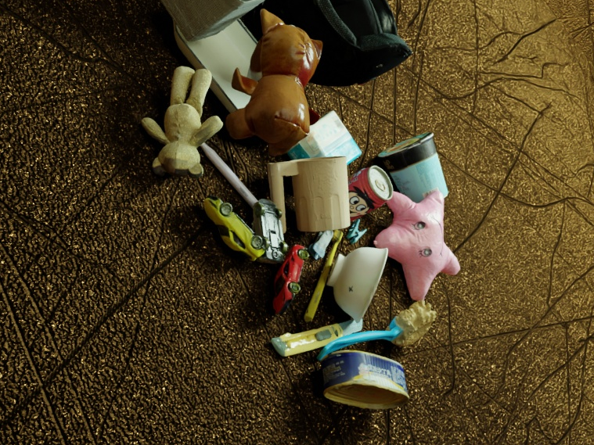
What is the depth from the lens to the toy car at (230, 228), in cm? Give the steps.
Opposite edges: (205, 198), (259, 257)
Actual size across the view ≈ 10.4 cm
Size in the image = sqrt((259 - 205)^2 + (257 - 198)^2) = 80 px
Focal length ≈ 720 px
Depth = focal length * actual size / size in the image = 720 * 10.4 / 80 = 93.6 cm
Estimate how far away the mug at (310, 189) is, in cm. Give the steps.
Opposite edges: (270, 194), (348, 194)
Actual size across the view ≈ 11.3 cm
Size in the image = 348 - 270 = 78 px
Depth = focal length * actual size / size in the image = 720 * 11.3 / 78 = 104.3 cm
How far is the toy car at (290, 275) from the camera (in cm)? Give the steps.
Opposite edges: (296, 244), (279, 314)
Actual size across the view ≈ 9.7 cm
Size in the image = sqrt((296 - 279)^2 + (314 - 244)^2) = 72 px
Depth = focal length * actual size / size in the image = 720 * 9.7 / 72 = 97.0 cm
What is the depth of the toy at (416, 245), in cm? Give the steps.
Opposite edges: (425, 195), (424, 299)
Actual size across the view ≈ 18.0 cm
Size in the image = sqrt((425 - 424)^2 + (299 - 195)^2) = 104 px
Depth = focal length * actual size / size in the image = 720 * 18.0 / 104 = 124.6 cm
